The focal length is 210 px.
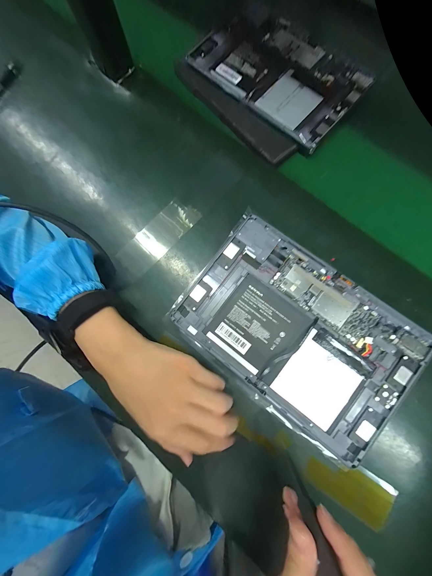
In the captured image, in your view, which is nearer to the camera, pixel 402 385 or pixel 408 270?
pixel 402 385

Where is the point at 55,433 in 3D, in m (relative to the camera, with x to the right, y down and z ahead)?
(-0.167, 0.152, 0.220)

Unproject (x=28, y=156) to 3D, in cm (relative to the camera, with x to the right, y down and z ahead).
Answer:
(-31.0, -21.9, 35.1)

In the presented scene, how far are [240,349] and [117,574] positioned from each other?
233 mm

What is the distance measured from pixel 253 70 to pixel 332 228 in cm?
28.8

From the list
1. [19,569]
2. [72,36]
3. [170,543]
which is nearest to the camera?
[19,569]

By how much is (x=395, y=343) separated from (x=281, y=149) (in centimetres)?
29.5

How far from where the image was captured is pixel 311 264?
255 mm

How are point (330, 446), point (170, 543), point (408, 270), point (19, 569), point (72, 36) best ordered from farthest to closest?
point (72, 36) → point (170, 543) → point (408, 270) → point (330, 446) → point (19, 569)

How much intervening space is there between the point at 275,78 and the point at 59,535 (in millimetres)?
570

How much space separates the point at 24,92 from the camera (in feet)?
1.231

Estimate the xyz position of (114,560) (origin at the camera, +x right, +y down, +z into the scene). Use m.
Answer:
(-0.097, 0.260, 0.202)

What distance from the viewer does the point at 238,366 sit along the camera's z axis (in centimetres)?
24.3

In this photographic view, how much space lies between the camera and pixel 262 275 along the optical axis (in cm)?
25.7

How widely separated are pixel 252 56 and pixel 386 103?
1.532ft

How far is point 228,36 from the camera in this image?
34.9 cm

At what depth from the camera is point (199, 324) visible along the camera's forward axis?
255 mm

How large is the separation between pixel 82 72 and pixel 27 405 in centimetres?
53.9

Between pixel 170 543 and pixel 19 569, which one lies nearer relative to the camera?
pixel 19 569

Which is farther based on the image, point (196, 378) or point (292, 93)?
point (292, 93)

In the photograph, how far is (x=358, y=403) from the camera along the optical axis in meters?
0.229

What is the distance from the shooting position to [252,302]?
252 millimetres

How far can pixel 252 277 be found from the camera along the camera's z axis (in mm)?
256
